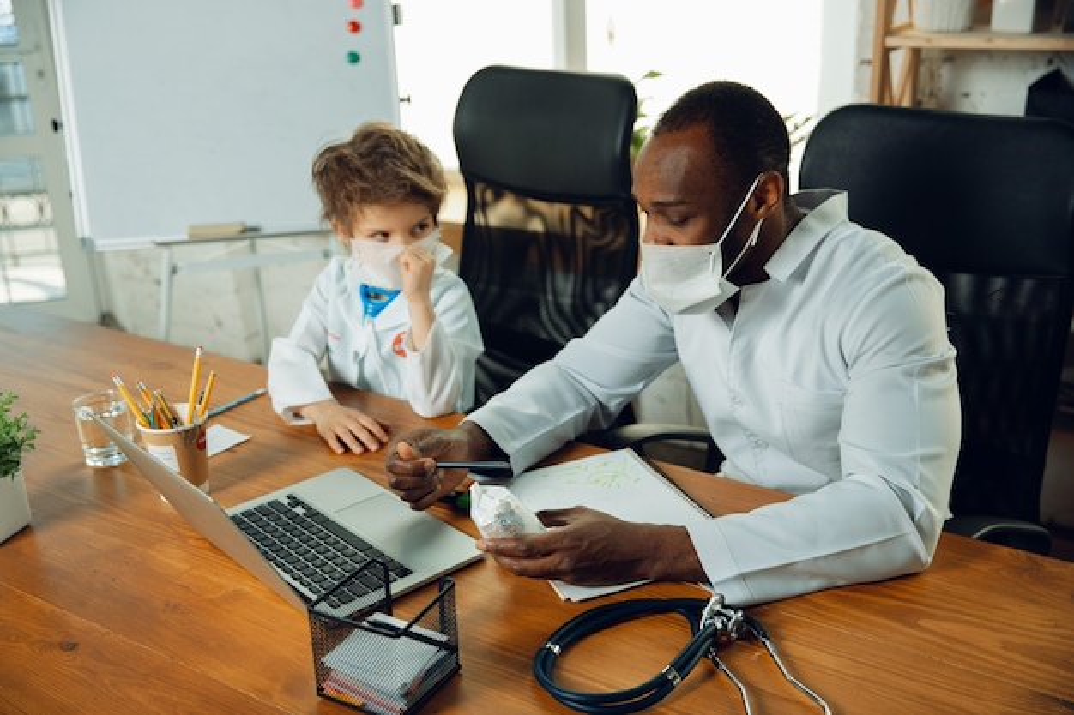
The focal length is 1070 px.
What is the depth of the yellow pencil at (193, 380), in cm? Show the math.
Edges: (201, 346), (188, 424)
True span across the line of sight ≈ 10.5 cm
Span in pixels = √((201 - 188)² + (424 - 346)²) = 79 px
Distance = focal length × true span / span in pixels = 1070 × 10.5 / 79 = 142.2 cm
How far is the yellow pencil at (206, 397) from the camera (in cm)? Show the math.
Edges: (212, 371), (199, 423)
True span across the line of sight ≈ 7.1 cm
Span in pixels = √((212 - 199)² + (423 - 371)²) = 54 px
Distance = focal length × true span / span in pixels = 1070 × 7.1 / 54 = 140.7 cm
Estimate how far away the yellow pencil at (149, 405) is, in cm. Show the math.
Edges: (141, 381), (158, 429)
True span across the line of sight ≈ 6.6 cm
Span in pixels = √((158 - 141)² + (429 - 381)²) = 51 px
Distance = focal length × true span / span in pixels = 1070 × 6.6 / 51 = 138.5 cm
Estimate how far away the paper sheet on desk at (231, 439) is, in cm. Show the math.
Edges: (207, 455), (251, 436)
True span across the line of sight ≈ 7.0 cm
Span in pixels = √((251 - 207)² + (455 - 436)²) = 48 px
Distance = focal length × true span / span in pixels = 1070 × 7.0 / 48 = 156.0 cm
